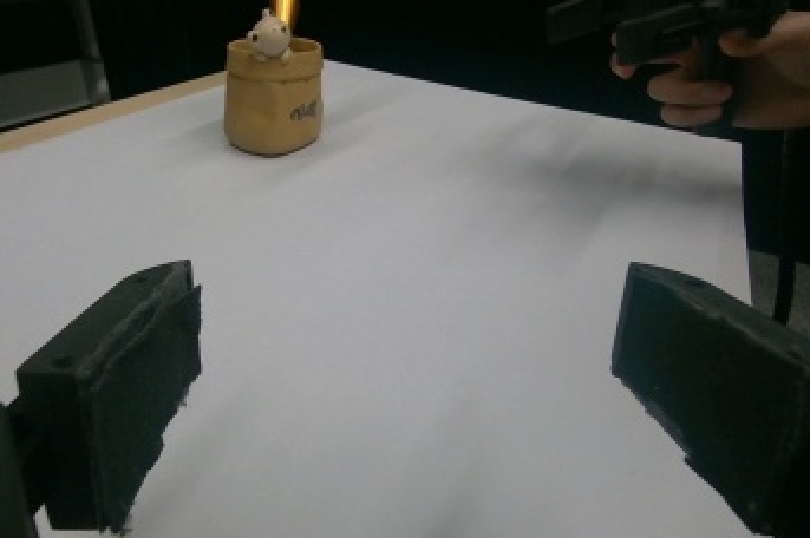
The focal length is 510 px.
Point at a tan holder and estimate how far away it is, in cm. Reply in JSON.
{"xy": [272, 121], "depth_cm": 39.5}
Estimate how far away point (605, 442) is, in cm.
20.6
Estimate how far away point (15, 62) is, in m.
1.471
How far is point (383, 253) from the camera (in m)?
0.307
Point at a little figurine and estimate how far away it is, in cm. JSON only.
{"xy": [268, 36], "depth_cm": 35.8}
